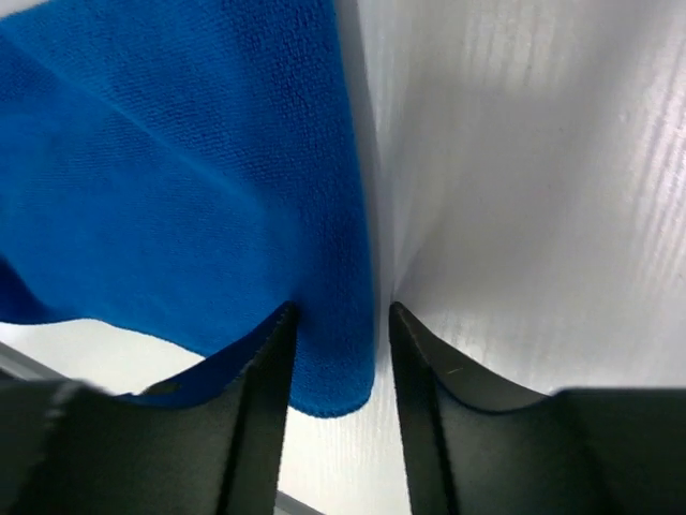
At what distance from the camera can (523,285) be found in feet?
0.41

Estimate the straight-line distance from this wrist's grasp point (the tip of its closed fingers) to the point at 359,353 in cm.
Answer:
2.0

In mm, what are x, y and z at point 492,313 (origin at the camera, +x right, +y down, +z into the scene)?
(46, 17, 133)

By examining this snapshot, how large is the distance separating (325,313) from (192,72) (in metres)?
0.09

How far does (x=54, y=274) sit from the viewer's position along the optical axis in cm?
22.4

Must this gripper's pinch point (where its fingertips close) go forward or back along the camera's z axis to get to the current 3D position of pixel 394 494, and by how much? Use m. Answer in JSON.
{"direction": "forward", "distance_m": 0.058}

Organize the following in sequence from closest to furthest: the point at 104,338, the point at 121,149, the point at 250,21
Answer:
the point at 250,21, the point at 121,149, the point at 104,338

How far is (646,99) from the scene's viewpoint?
3.57 inches

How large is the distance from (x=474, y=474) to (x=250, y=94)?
0.370 ft

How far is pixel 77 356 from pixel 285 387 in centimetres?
27.4

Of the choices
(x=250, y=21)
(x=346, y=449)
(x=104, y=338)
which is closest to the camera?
(x=250, y=21)

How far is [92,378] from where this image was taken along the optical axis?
322mm

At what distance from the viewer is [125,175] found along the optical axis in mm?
166

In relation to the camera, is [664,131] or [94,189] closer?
[664,131]

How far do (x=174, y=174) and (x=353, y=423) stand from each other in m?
0.13

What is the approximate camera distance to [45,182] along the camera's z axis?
19.1 cm

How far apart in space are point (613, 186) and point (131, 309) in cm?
20.9

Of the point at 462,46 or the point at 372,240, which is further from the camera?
the point at 372,240

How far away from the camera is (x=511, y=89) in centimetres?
10.1

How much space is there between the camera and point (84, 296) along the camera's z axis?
22.3 centimetres

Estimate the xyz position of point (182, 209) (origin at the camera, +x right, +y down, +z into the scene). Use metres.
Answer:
(-0.064, -0.020, 0.162)

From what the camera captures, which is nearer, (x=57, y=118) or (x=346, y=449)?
(x=57, y=118)

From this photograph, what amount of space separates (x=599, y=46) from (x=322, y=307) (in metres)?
0.11

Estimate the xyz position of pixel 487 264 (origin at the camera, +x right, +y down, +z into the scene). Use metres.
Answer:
(0.042, 0.001, 0.126)

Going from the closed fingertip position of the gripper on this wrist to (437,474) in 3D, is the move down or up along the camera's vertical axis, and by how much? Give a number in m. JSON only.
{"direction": "down", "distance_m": 0.019}

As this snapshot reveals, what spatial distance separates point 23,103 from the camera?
0.554 feet

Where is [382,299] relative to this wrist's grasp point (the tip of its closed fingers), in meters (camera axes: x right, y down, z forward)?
(0.013, -0.003, 0.001)
